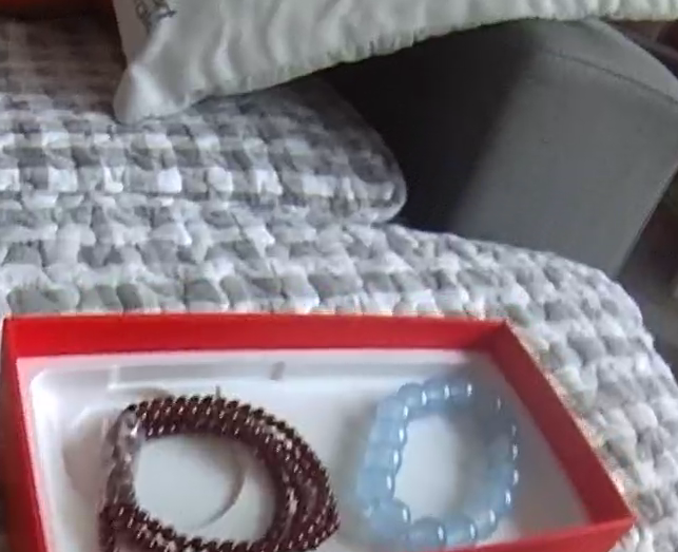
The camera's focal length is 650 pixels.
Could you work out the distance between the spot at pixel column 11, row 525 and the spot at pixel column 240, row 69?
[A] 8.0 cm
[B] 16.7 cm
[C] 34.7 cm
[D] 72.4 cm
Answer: [C]
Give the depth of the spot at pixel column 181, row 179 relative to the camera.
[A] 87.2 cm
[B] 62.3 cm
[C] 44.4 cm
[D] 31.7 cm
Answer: [C]
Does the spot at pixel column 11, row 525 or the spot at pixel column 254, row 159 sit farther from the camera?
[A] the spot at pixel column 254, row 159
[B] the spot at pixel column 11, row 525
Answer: [A]
